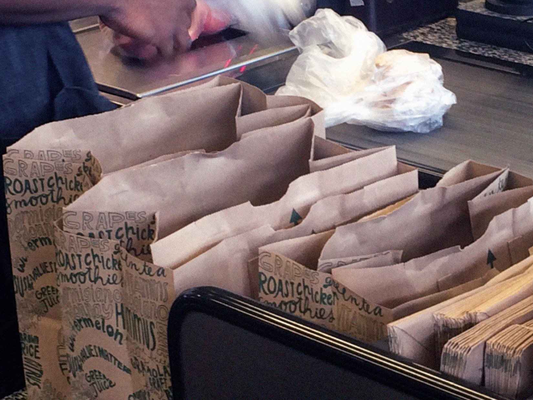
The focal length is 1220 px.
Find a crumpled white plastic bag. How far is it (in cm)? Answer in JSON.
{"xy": [364, 77], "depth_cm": 189.4}
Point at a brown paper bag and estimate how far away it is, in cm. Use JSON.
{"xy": [192, 187], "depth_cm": 134.9}
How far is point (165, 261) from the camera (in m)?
1.241
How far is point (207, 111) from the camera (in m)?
1.479
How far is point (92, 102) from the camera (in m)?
1.629
